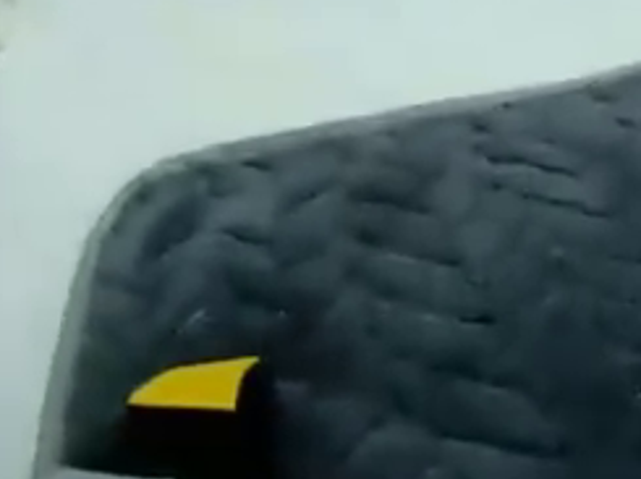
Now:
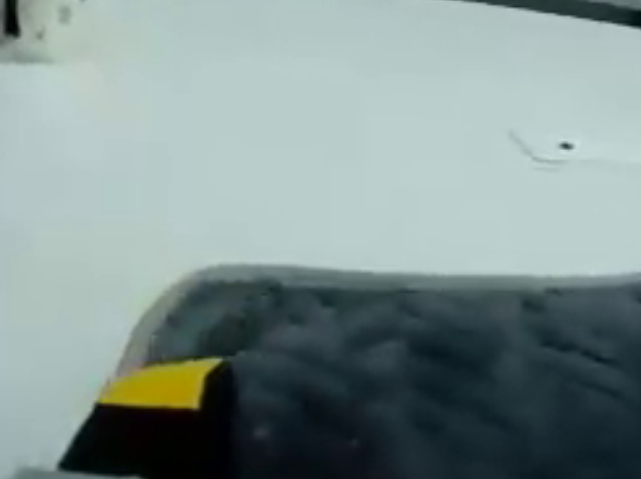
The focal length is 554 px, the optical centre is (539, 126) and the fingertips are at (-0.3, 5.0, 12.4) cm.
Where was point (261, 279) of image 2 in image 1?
[196, 164]
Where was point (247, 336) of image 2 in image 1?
[185, 227]
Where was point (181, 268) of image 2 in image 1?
[124, 178]
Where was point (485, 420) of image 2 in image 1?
[426, 258]
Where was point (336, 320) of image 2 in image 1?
[269, 185]
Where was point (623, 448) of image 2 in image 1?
[584, 261]
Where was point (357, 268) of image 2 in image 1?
[295, 131]
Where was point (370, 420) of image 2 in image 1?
[301, 285]
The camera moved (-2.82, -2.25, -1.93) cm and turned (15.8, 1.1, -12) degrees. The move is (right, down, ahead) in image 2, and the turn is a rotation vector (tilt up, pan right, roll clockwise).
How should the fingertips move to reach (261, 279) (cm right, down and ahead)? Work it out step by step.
Match in image 1: (196, 164)
Lens distortion: too large to triangulate
Estimated depth ≈ 18.3 cm
Right of the camera ≈ -10.4 cm
Down from the camera ≈ 5.7 cm
From the fingertips = (right, down, depth) - fingertips = (-10.4, 5.7, 18.3) - (-0.3, 5.0, 12.4) = (-10.1, 0.7, 5.9) cm
Is that point where the fingertips would close? no
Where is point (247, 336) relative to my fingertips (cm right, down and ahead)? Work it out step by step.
Match in image 1: (185, 227)
Lens distortion: too large to triangulate
Estimated depth ≈ 15.1 cm
Right of the camera ≈ -9.4 cm
Down from the camera ≈ 6.7 cm
From the fingertips = (right, down, depth) - fingertips = (-9.4, 6.7, 15.1) - (-0.3, 5.0, 12.4) = (-9.1, 1.7, 2.7) cm
Is that point where the fingertips would close? no
